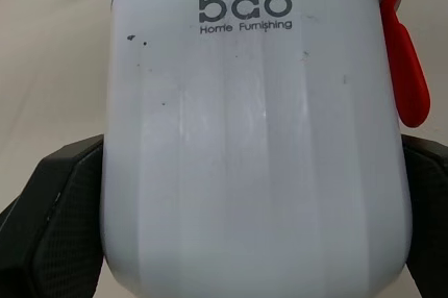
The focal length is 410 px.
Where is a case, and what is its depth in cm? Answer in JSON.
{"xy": [252, 133], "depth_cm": 7.6}
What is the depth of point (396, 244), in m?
0.072
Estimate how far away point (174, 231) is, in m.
0.073
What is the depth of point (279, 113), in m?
0.077
